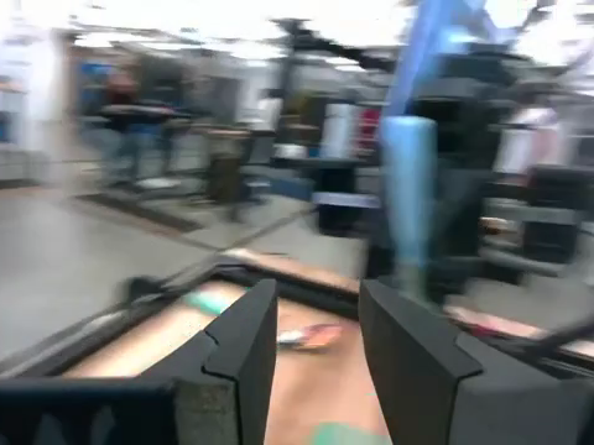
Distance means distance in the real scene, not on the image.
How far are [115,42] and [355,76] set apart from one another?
4741 millimetres

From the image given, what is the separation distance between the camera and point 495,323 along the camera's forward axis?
26.14 inches

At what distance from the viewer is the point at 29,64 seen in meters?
4.595

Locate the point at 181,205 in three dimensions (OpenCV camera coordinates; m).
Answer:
(-1.254, -0.180, 4.293)

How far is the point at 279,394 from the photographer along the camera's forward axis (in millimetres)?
437

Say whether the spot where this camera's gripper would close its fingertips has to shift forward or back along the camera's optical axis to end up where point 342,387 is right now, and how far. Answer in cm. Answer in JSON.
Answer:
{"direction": "forward", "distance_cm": 35.9}

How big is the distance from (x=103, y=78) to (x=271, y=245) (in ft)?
8.818

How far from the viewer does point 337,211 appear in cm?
32.3

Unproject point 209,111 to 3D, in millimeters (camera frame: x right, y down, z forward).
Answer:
(-1017, -1284, 4623)

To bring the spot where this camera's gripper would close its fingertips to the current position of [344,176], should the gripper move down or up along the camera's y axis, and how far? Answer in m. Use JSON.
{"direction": "up", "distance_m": 0.056}

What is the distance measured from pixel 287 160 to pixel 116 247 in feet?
7.234

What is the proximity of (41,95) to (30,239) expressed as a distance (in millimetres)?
2884

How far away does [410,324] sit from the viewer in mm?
79

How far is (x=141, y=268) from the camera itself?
2.636m

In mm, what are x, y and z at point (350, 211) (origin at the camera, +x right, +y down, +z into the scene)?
(42, -8, 320)

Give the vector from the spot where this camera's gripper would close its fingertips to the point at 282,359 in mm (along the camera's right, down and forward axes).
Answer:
(-25, 152, 393)

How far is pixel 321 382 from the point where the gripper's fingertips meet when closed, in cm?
39.8

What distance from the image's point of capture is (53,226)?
3.062 m

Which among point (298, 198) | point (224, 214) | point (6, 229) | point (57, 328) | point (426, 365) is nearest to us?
point (426, 365)

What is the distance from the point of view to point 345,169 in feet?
1.018

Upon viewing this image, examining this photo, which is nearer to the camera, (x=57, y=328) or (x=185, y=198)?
(x=57, y=328)

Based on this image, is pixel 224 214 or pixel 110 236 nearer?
pixel 110 236

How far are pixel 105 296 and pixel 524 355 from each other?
7.115 ft

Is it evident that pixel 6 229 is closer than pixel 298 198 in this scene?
No

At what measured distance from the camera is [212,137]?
4533mm

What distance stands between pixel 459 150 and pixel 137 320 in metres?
0.435

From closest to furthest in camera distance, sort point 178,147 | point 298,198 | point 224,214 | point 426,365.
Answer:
point 426,365 < point 298,198 < point 224,214 < point 178,147
